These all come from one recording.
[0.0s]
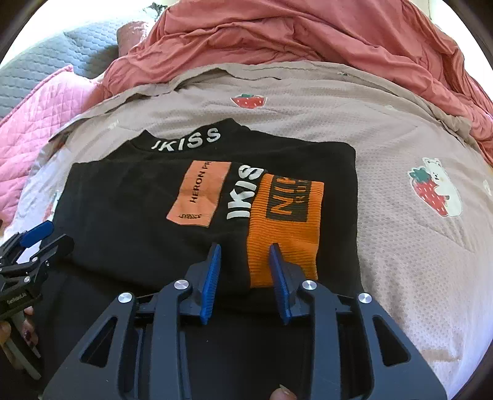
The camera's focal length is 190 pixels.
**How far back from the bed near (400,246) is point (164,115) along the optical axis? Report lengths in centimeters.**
~16.8 cm

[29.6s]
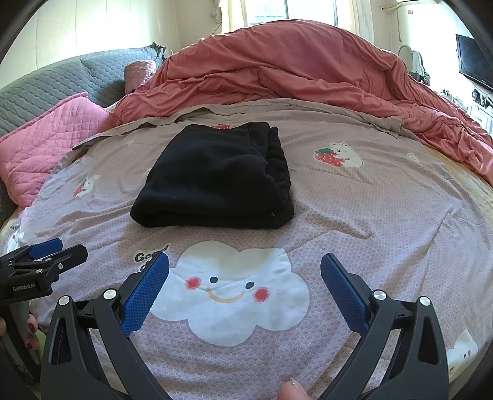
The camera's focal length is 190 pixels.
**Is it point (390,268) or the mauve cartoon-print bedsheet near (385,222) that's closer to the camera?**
point (390,268)

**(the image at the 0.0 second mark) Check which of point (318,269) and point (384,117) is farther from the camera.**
point (384,117)

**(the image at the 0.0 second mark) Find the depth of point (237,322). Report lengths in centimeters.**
~10.1 cm

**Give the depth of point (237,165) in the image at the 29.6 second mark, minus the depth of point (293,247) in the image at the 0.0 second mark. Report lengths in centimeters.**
10.2 cm

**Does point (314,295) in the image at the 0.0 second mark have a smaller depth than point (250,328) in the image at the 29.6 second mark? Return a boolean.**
true

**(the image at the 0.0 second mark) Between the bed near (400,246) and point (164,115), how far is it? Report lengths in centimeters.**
~37.1 cm

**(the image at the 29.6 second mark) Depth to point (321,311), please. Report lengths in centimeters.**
~12.5 cm

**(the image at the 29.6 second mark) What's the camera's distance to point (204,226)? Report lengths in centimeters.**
~22.0 cm

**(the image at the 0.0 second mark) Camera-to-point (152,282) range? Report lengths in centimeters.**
~10.9 cm

